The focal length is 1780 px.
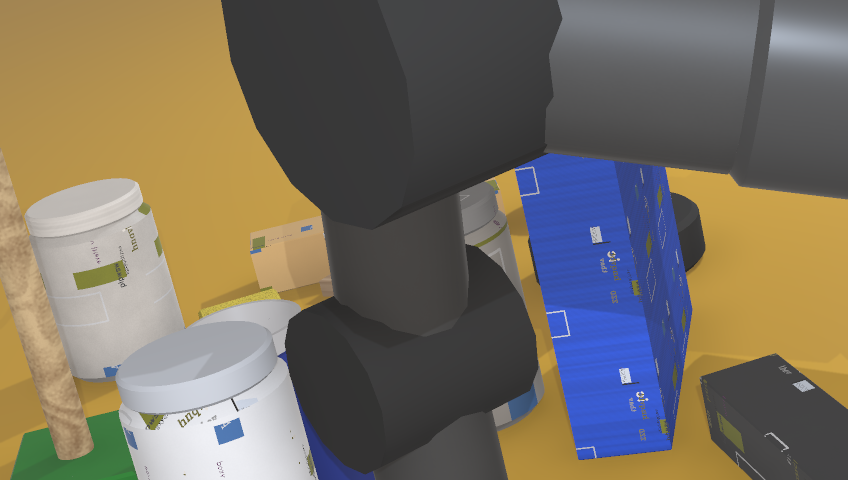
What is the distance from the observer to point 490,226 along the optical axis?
1.004 metres

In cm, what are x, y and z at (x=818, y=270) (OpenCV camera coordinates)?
(25.5, 2.0, 114.9)

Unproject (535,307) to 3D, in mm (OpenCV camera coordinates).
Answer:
(75, 46, 1200)

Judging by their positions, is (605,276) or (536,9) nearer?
(536,9)

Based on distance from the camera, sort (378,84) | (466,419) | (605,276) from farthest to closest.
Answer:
(605,276) > (466,419) > (378,84)

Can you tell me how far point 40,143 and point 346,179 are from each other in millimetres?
1671

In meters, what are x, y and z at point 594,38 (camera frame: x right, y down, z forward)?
(0.039, -0.046, 0.403)

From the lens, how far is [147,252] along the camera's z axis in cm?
123.8

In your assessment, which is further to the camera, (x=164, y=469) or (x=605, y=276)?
(x=605, y=276)

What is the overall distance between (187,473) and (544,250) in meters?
0.223

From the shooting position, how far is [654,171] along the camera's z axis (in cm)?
105.1

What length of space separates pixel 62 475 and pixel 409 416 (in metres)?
0.368

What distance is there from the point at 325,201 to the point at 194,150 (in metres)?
1.422

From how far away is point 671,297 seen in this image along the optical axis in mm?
1043

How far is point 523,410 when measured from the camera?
1.027m

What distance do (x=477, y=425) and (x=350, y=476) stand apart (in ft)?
0.469

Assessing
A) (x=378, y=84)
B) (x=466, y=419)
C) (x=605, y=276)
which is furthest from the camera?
(x=605, y=276)

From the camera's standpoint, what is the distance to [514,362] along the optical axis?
2.650 feet

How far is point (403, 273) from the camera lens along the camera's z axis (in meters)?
0.768

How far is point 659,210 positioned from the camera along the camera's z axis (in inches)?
41.23

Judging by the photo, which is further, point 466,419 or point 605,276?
point 605,276

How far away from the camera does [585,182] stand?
912 millimetres

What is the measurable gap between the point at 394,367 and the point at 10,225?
0.364m
